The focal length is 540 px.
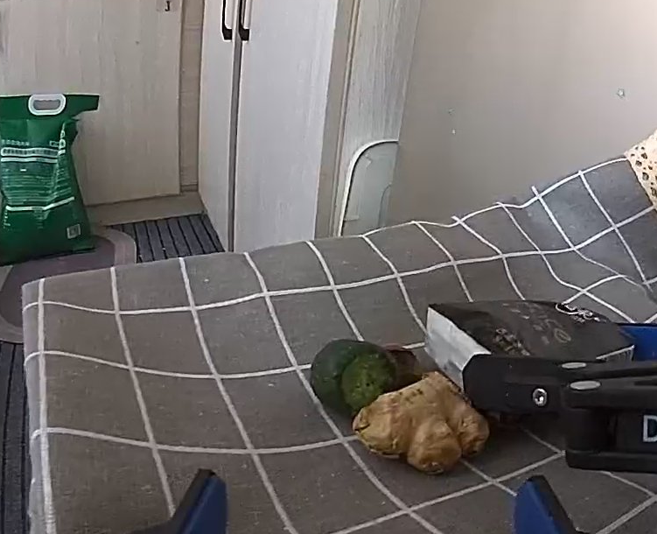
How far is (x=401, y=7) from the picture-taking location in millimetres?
566

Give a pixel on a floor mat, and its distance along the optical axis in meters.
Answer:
(6,298), 1.043 meters

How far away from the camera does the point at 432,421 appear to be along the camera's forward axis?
0.525 feet

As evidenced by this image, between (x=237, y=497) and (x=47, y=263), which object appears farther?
(x=47, y=263)

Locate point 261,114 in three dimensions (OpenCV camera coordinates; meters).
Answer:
(-0.112, -0.254, 0.863)

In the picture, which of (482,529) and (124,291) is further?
(124,291)

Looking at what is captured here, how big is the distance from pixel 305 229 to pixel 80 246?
0.817m

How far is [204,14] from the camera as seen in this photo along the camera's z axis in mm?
1269

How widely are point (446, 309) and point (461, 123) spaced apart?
333 mm

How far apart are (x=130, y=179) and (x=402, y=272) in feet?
4.274

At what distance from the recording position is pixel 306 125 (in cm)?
67.5

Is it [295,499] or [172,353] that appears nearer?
[295,499]

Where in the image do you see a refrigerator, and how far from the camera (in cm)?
(618, 53), 30.8 cm

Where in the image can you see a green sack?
(45, 176)

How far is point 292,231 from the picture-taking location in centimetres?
76.4

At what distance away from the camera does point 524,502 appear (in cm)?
9.6

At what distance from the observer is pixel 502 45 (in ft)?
1.366

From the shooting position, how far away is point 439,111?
0.518 meters

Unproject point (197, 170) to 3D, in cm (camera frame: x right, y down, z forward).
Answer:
(-36.8, -27.7, 146.9)

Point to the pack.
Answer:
(526, 333)

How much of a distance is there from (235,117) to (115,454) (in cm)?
94.5
